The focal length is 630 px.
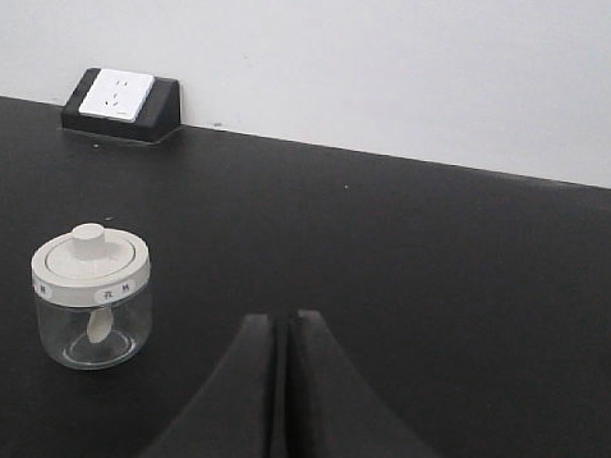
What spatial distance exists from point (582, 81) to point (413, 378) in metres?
0.49

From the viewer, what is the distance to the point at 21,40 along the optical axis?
0.94m

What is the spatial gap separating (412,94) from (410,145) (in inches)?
2.84

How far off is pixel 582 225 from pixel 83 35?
2.378 feet

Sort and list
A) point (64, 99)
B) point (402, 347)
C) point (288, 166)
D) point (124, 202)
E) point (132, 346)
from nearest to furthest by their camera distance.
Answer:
point (132, 346) → point (402, 347) → point (124, 202) → point (288, 166) → point (64, 99)

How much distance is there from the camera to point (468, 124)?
2.729 feet

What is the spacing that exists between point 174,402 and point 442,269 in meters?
0.30

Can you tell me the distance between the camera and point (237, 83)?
884mm

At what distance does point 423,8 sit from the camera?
77.5 centimetres

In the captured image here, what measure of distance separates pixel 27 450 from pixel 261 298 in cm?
22.1

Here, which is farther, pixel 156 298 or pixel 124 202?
pixel 124 202

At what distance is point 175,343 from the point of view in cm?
48.7

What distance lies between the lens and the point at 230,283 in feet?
1.85

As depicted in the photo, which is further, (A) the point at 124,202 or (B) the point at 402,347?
(A) the point at 124,202

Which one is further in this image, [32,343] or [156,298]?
[156,298]

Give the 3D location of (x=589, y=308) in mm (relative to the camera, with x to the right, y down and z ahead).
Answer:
(253, 71, 576)

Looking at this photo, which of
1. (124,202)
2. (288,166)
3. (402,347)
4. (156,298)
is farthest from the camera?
(288,166)

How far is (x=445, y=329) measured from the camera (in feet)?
1.74

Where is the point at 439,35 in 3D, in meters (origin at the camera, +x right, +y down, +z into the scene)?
(0.167, -0.244, 0.786)

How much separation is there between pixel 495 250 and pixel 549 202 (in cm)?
15.8

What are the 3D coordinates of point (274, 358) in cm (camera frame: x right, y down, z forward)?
(-0.6, 2.3, 11.3)

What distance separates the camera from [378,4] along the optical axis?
785mm

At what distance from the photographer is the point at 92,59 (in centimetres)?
92.3
